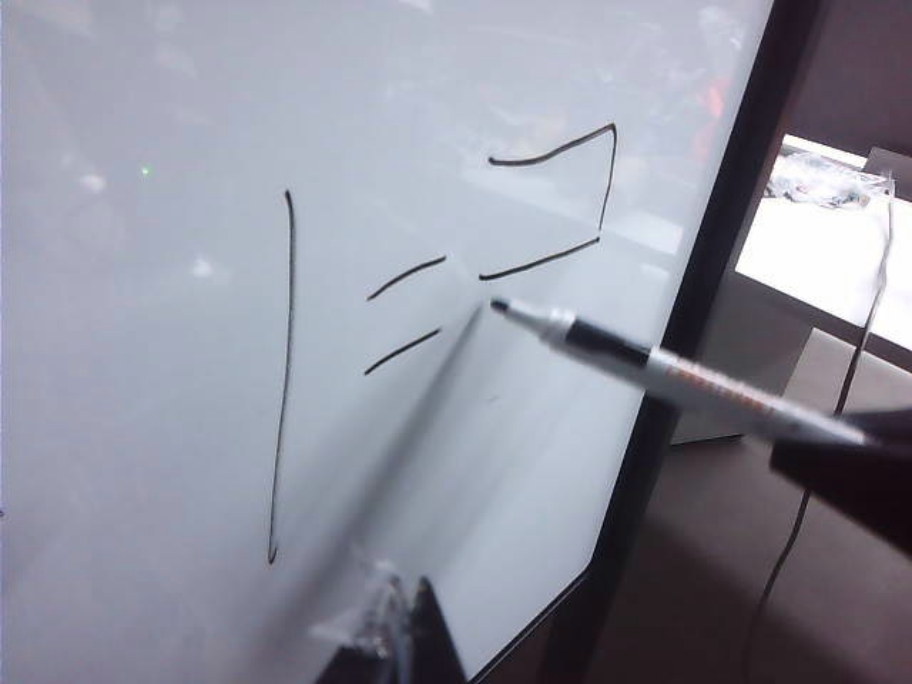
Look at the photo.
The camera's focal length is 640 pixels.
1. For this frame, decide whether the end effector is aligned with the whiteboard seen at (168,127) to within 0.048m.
no
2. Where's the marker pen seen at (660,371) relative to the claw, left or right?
right
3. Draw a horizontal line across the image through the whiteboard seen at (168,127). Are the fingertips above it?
no
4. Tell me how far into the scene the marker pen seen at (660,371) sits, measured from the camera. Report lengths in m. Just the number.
0.217
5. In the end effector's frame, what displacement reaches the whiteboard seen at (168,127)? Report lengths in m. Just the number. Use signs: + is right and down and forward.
-0.051, -0.054, 0.069
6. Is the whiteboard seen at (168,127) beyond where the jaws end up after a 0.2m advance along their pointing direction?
no
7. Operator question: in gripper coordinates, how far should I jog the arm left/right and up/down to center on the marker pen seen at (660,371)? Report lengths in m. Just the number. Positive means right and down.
0.072, 0.034
